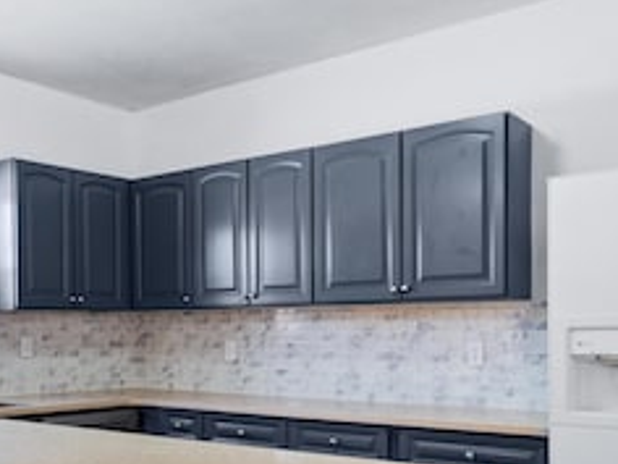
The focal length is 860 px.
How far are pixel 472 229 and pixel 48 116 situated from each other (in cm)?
252

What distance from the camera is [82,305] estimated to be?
4.50 meters

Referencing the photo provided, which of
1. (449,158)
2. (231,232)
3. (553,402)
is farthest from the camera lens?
(231,232)

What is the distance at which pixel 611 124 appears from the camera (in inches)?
151

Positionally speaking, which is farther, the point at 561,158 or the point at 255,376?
the point at 255,376

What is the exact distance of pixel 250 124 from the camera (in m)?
4.90

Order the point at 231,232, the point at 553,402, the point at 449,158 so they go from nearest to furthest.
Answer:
the point at 553,402 → the point at 449,158 → the point at 231,232

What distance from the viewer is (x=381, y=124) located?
14.5 feet

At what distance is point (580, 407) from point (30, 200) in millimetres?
2739

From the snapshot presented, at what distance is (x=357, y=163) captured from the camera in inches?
159

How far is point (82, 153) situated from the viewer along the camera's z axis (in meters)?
5.05

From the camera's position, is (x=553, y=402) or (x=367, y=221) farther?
(x=367, y=221)

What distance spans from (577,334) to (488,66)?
4.99ft

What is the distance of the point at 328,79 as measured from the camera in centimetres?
462

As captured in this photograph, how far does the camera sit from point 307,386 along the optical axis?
449 centimetres

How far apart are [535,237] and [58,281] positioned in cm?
233

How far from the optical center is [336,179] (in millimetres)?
4088

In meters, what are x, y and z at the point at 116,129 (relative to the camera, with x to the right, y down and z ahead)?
(-1.20, -0.62, 5.31)

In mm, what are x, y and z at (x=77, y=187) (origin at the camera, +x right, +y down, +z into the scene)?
(-1254, -238, 4568)

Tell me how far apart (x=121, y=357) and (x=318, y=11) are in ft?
7.85

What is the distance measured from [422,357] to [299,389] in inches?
28.6

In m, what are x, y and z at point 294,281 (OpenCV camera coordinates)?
(-0.08, 0.25, 4.19)

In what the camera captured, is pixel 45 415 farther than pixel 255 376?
No
